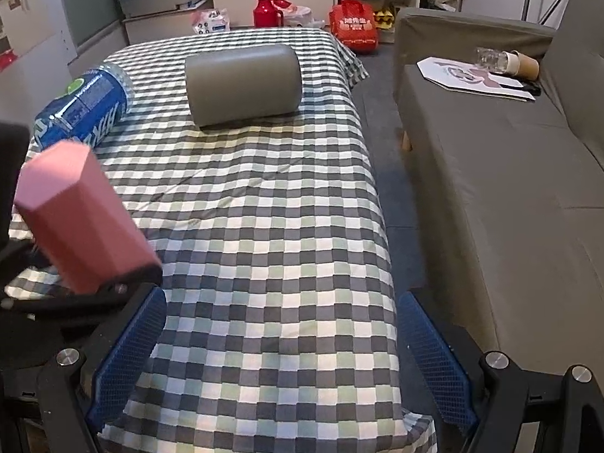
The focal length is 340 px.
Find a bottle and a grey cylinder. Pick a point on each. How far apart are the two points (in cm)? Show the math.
Bottle: pixel (94, 100), depth: about 28.2 cm
Grey cylinder: pixel (255, 81), depth: about 27.9 cm
Gap across the image: about 16.0 cm
Depth gap = 28.2 - 27.9 = 0.3 cm
Total distance = sqrt(gap across the image^2 + depth gap^2) = sqrt(16.0^2 + 0.3^2) = 16.0 cm
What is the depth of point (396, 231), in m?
0.843
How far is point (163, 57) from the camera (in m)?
0.469
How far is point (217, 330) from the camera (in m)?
0.177
